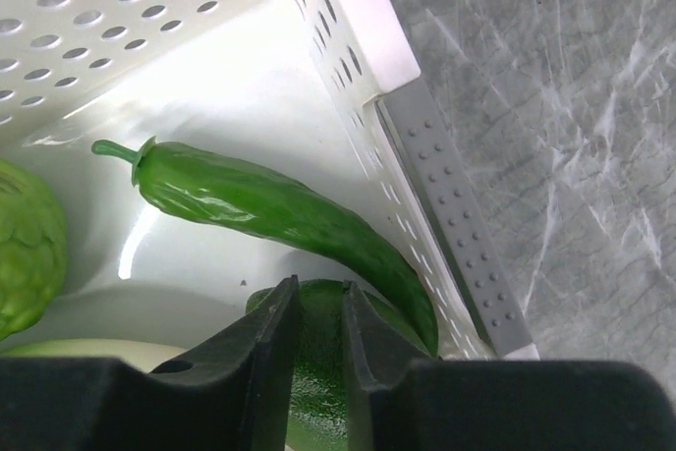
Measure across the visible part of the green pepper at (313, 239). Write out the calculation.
Physical span ≈ 13.2 cm
Edge pixels: (140, 149), (430, 301)
Span in the image = √((430 - 140)² + (301 - 149)²) = 327 px
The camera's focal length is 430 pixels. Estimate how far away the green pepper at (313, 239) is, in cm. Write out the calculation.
Depth = focal length × physical span / span in the image = 430 × 13.2 / 327 = 17.4 cm
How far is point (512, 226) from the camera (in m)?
0.198
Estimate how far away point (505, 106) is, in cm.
18.6
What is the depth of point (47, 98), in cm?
16.1
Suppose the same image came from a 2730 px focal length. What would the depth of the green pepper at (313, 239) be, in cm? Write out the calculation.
Depth = focal length × physical span / span in the image = 2730 × 13.2 / 327 = 110.2 cm
